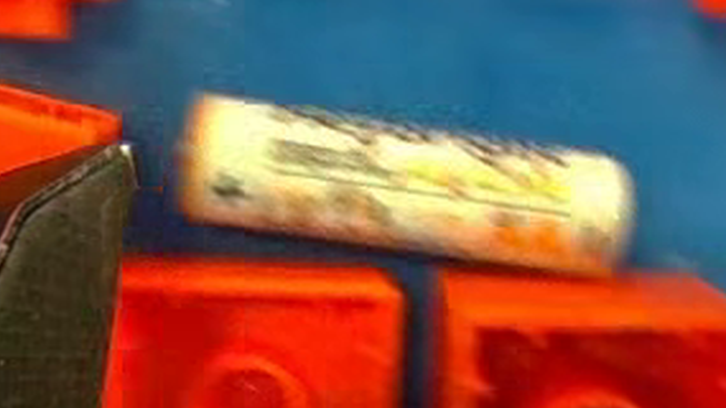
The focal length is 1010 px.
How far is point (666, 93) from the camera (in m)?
0.132
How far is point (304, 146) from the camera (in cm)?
12.3
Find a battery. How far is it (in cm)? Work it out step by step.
Pixel: (322, 174)
Edges: (181, 154), (632, 219)
Apparent span = √((632 − 181)² + (219 − 154)²) = 456 px
Actual span ≈ 5.7 cm
Depth = focal length × actual span / apparent span = 1010 × 5.7 / 456 = 12.6 cm
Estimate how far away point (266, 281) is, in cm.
11.7
